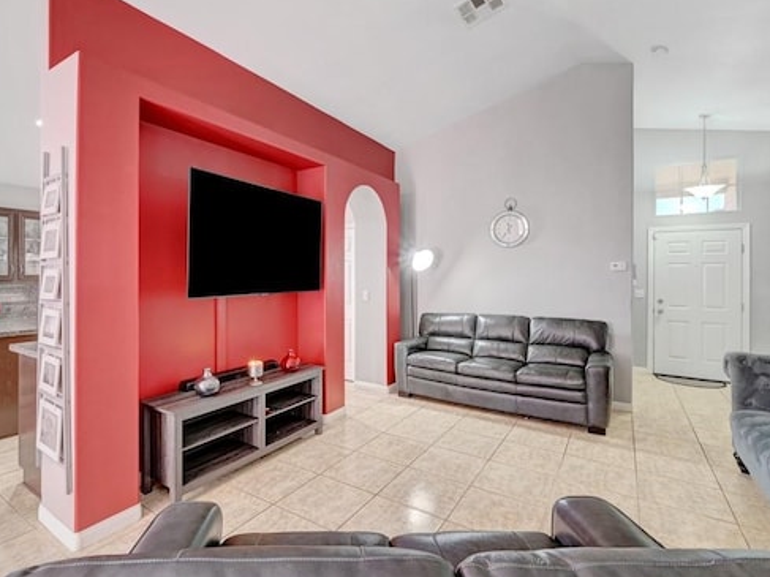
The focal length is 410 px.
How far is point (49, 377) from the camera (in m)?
2.080
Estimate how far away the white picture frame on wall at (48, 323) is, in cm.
207.4
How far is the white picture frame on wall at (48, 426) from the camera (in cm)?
207.6
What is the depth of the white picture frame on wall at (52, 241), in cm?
207.4
